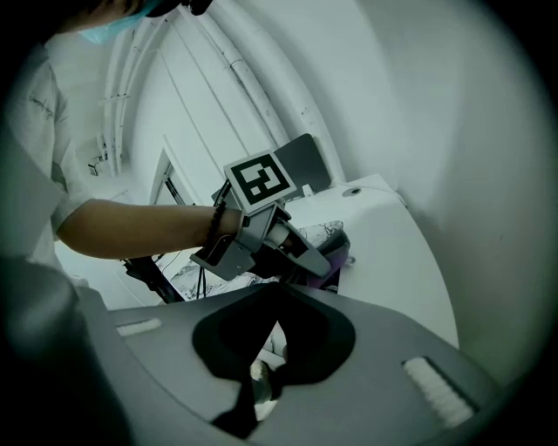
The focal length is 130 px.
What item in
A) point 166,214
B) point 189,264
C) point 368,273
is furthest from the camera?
point 189,264

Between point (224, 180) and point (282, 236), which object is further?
point (224, 180)

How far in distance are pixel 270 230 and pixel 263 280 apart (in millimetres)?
164

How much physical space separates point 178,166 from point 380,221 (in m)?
1.556

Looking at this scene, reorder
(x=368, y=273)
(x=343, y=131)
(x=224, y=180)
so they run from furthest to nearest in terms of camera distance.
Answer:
(x=224, y=180), (x=343, y=131), (x=368, y=273)

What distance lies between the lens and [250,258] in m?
0.154

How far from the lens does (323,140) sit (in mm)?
465

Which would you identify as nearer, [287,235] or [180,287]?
[287,235]

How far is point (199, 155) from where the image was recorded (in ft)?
2.972

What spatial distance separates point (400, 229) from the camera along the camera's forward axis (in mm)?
190

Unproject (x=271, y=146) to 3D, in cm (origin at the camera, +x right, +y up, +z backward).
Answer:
(-3.6, 33.7, -57.4)

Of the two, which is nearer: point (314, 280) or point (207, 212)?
point (207, 212)

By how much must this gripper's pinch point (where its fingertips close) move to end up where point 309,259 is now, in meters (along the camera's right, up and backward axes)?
(0.046, 0.001, -0.053)

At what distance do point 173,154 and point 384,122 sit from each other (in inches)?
64.03

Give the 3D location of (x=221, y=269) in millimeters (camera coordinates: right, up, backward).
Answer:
(-67, -60, -142)

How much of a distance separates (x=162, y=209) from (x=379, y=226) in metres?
0.357

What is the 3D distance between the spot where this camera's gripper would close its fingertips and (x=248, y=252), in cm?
5.3

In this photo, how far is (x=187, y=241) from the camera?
0.138 meters

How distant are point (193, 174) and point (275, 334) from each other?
1.321 metres

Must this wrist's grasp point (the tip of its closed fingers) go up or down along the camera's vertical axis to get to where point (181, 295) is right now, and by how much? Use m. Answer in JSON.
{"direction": "down", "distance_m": 0.218}

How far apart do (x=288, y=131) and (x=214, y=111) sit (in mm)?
531

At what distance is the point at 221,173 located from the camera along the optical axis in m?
0.917

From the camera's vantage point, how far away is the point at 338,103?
17.21 inches

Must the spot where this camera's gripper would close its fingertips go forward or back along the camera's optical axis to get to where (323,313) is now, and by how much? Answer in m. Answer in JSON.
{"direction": "back", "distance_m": 0.047}

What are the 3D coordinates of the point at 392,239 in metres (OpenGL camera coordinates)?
(0.196, -0.037, -0.184)

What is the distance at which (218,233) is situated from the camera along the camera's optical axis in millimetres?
148

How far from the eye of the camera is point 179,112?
29.45 inches
